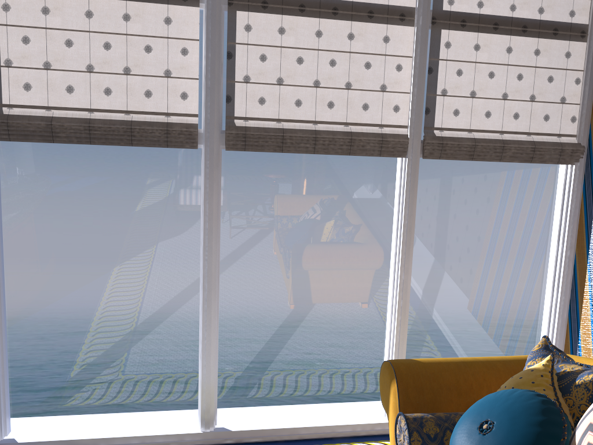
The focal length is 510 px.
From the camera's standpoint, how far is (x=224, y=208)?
1000 inches

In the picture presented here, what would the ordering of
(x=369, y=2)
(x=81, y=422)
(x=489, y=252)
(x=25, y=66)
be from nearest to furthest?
(x=25, y=66), (x=369, y=2), (x=81, y=422), (x=489, y=252)

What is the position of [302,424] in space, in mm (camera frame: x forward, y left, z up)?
(4090, 44, -1563)

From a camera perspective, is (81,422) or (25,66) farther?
(81,422)

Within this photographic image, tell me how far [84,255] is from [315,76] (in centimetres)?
2167

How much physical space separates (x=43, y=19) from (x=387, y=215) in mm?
24534

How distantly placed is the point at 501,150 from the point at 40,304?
22.5 m

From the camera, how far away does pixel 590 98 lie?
13.3 ft

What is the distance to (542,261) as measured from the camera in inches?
1061

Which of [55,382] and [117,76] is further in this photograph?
[55,382]

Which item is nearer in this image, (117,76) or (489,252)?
(117,76)

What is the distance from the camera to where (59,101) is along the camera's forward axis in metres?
3.42

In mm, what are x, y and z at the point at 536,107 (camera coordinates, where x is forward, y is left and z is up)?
(4030, -1796, 945)

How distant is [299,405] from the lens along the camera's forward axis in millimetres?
8950

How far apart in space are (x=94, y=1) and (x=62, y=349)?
72.7ft

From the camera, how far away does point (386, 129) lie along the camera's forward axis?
12.6ft

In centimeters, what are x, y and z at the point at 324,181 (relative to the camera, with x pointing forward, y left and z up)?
(2689, -86, 245)

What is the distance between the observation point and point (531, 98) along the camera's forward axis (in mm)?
4010

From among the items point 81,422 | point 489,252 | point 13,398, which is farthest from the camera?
point 489,252

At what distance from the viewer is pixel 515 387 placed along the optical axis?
2065mm

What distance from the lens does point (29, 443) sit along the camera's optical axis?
366 cm

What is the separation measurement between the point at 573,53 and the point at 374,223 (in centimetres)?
2310

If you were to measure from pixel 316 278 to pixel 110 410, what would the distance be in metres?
11.3
